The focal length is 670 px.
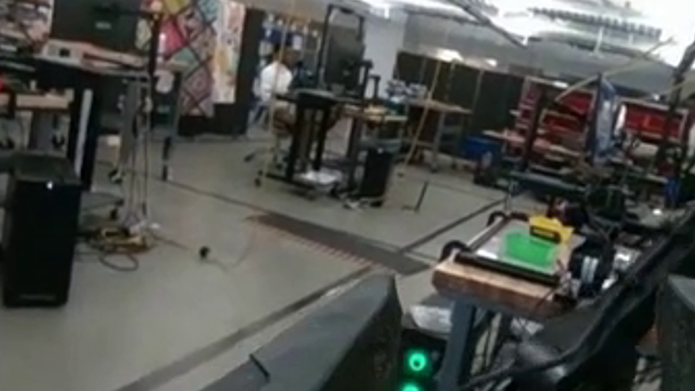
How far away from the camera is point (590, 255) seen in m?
1.78

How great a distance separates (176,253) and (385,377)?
14.605 ft

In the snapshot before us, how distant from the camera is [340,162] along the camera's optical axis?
6.55 metres

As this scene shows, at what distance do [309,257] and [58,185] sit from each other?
1.80m

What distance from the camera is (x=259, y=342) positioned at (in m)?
3.34

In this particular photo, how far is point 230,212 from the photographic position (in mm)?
5514

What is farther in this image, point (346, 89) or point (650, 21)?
point (346, 89)

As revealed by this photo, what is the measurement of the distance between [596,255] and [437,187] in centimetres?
469.0

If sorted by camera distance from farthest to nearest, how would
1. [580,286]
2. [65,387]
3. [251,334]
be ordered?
[251,334]
[65,387]
[580,286]

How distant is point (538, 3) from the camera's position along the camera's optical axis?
5.42 metres

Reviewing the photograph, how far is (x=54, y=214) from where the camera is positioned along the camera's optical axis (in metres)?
3.34

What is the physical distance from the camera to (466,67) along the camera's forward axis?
581.9 cm

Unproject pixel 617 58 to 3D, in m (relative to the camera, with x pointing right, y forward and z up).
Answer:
(2.231, 5.259, 1.139)

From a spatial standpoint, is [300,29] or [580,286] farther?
[300,29]

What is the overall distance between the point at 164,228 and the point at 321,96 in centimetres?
195.3

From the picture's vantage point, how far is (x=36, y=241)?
3336mm

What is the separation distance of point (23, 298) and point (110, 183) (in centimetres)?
191.8

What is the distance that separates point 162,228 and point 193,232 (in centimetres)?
20.1

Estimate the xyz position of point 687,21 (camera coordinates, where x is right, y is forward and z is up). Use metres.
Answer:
(2.729, 4.997, 1.411)

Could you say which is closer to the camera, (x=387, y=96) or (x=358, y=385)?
(x=358, y=385)

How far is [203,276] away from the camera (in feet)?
13.38

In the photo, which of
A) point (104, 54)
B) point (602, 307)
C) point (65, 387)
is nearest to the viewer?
point (602, 307)

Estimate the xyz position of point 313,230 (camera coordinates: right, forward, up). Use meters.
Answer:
(-0.240, 5.341, -0.271)
